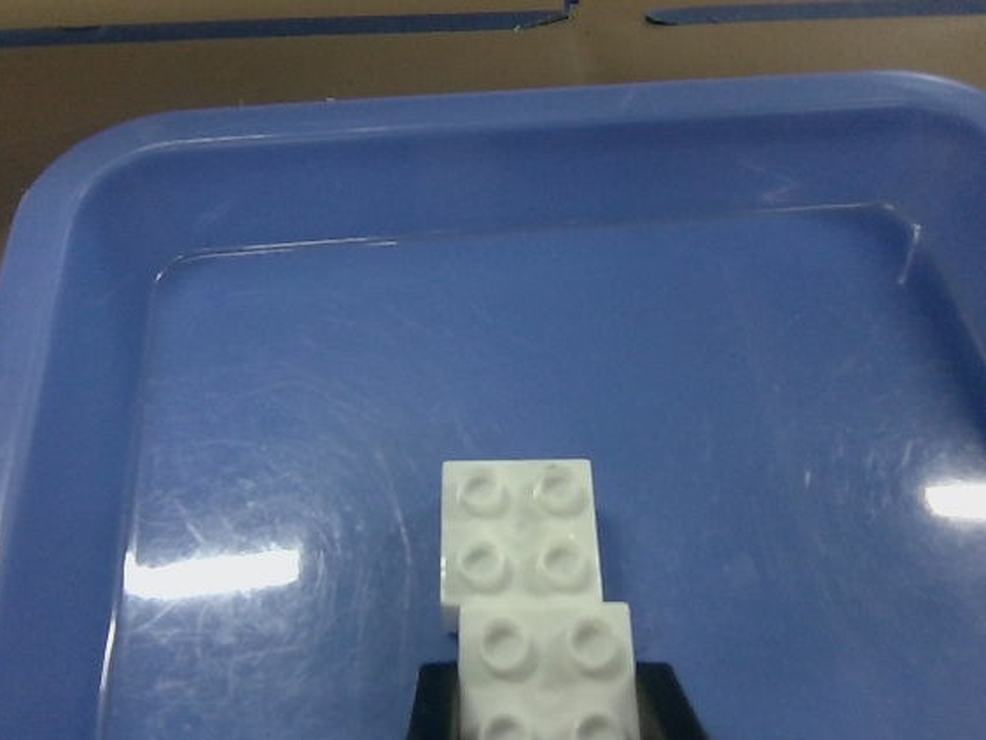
Prompt: Where do I need to move, side to side and up and down, to be pointing at the shallow blue plastic tray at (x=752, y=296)? (in centimetres) Number only. Positive means right and up.
Response: [+6.2, +8.4]

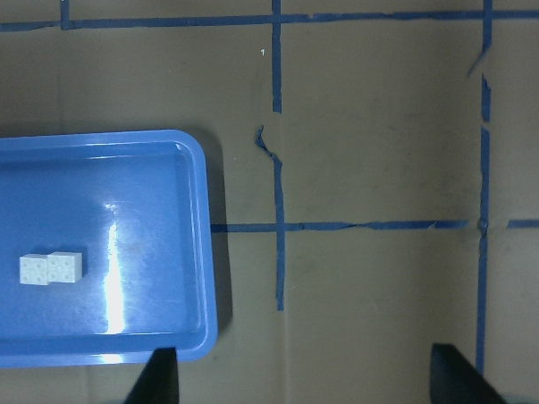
Prompt: Where do I need to move, side to side and up and down, to be pointing at the shallow blue plastic tray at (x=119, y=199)? (in centimetres) Number only. Use signs: + is right and up.
Response: [-19.3, +2.6]

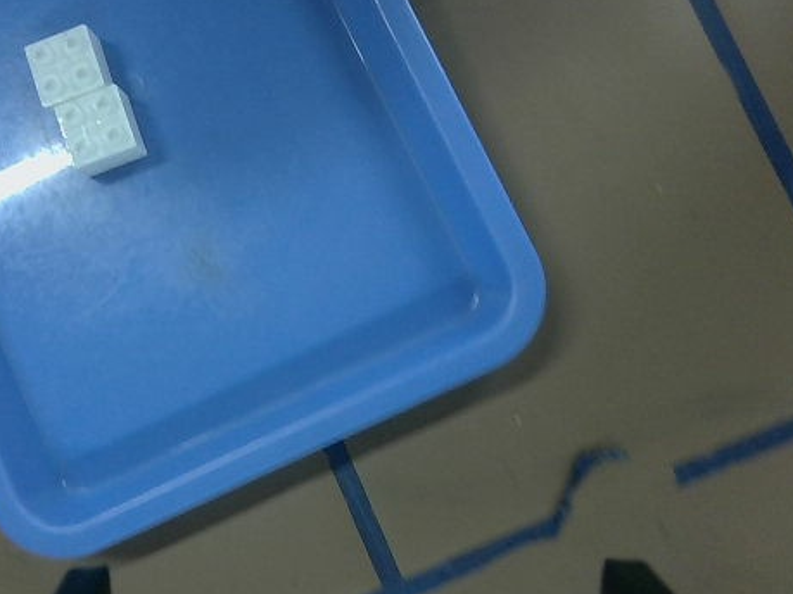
Prompt: Where do I need to move, side to side and up and down, to be pointing at the shallow blue plastic tray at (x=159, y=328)? (in centimetres) Number only. Count right and up as positive.
Response: [-7.6, +1.6]

